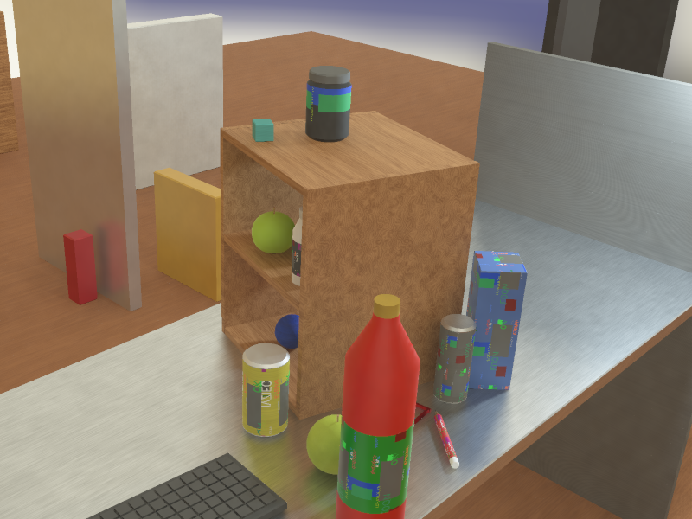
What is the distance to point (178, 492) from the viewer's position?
1.137 m

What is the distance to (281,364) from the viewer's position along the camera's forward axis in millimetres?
1234

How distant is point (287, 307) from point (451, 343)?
0.364m

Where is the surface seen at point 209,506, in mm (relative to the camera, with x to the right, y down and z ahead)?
(-171, 310, 1119)

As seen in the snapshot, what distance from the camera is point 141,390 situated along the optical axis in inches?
53.86

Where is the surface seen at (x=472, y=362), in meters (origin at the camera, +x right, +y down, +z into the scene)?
(0.199, 0.161, 1.398)

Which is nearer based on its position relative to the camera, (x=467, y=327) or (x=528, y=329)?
(x=467, y=327)

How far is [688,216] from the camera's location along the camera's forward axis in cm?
182.8

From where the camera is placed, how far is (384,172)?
1.244 metres

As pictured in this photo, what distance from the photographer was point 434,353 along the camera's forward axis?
1412 millimetres

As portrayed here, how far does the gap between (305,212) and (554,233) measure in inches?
38.72

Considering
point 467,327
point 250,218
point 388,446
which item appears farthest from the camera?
point 250,218

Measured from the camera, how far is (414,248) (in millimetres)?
1302

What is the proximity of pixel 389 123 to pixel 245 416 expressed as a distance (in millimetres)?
531

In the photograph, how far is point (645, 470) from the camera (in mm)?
2074

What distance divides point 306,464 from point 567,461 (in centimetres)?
118.6

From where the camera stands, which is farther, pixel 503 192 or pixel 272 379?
pixel 503 192
